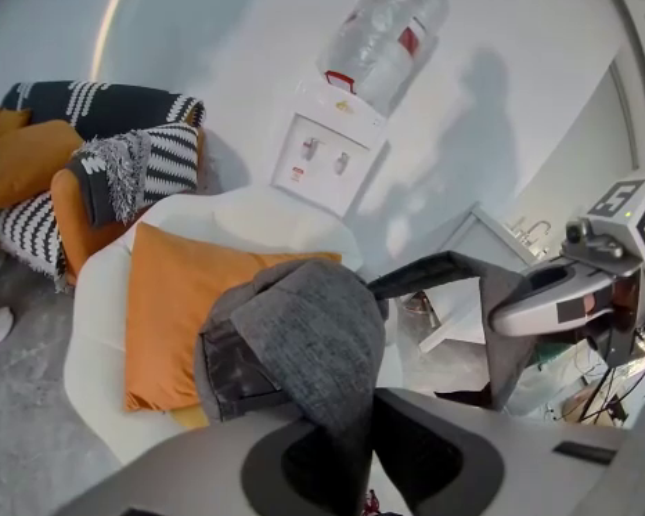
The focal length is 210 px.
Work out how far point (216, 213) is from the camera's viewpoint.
Roughly 0.565 metres
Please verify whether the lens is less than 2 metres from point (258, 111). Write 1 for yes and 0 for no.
1
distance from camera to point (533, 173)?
Roughly 0.860 metres
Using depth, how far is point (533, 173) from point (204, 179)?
Roughly 1.814 metres
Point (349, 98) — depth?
Roughly 0.515 metres
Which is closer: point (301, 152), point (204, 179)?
Point (301, 152)
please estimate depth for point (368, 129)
Roughly 0.563 metres
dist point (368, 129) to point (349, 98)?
Roughly 0.102 metres
